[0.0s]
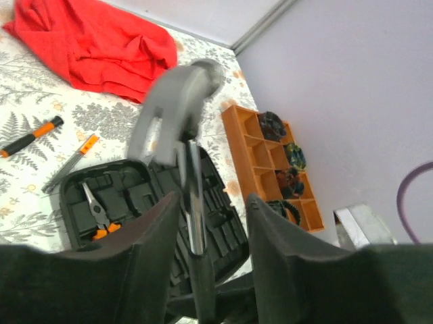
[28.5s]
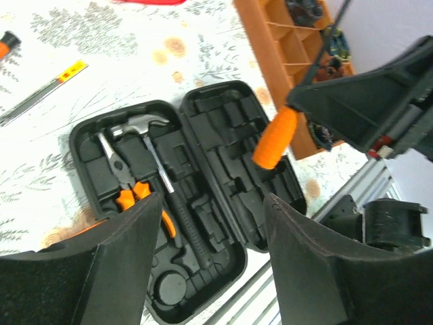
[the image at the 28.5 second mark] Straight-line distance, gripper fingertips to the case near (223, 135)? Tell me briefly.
0.26 m in a straight line.
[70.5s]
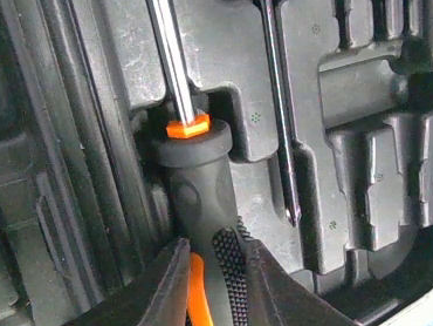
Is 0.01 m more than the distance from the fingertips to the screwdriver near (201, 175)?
nope
